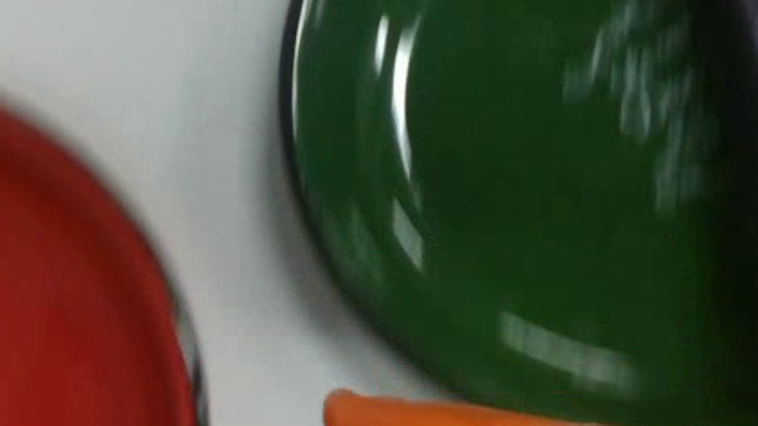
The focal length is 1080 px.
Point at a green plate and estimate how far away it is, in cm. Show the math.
Pixel: (520, 191)
Endpoints: (306, 216), (717, 134)
Size in the image = sqrt((717 - 306)**2 + (216 - 134)**2) = 419 px
Actual size ~ 11.4 cm
Depth = focal length * actual size / size in the image = 1080 * 11.4 / 419 = 29.4 cm
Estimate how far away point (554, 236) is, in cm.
30.4
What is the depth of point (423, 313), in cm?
30.3
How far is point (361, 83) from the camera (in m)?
0.31
